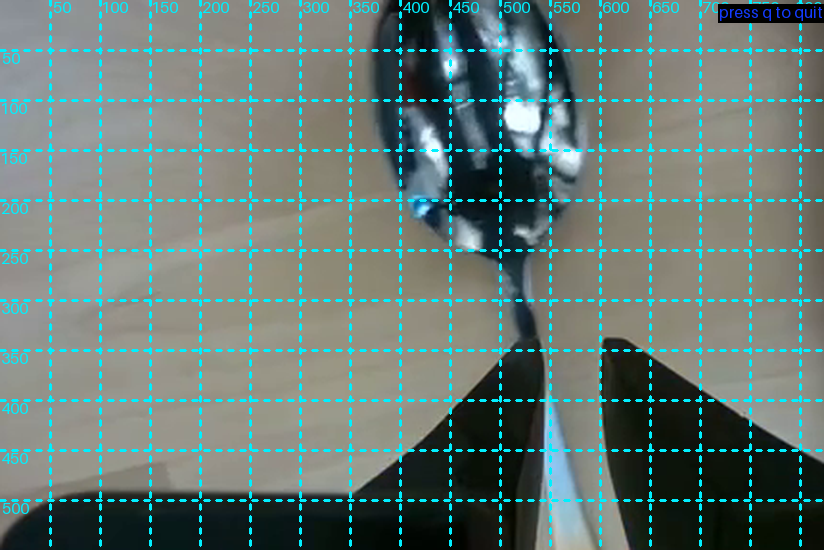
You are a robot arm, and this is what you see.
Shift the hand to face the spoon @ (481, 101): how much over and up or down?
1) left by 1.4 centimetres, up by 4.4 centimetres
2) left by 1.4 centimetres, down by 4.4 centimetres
1)
